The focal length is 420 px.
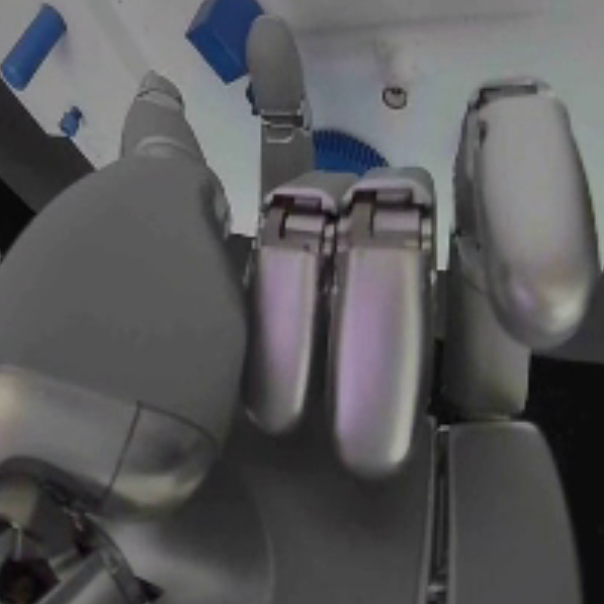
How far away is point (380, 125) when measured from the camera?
16.8cm

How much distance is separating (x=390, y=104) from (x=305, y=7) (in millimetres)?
41

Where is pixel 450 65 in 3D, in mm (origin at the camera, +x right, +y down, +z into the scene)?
(56, -63, 134)

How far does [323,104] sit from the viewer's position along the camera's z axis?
166 millimetres

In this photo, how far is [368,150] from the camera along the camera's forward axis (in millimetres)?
177

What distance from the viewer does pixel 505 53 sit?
0.407 feet

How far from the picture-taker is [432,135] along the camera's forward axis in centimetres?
16.5

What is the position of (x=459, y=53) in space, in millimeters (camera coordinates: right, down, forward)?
(57, -64, 129)

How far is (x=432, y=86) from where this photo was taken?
144mm

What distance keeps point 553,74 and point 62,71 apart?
21.7 centimetres

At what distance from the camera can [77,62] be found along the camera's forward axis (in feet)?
0.522

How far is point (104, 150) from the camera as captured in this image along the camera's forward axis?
8.76 inches

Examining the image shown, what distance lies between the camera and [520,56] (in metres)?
0.123

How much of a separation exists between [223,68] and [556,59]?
4.52 inches

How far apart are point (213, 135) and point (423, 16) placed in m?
0.121

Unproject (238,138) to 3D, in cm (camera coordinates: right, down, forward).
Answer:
(-3.1, -6.4, 19.7)

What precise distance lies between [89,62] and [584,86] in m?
0.207

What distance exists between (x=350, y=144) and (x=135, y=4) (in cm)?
10.4
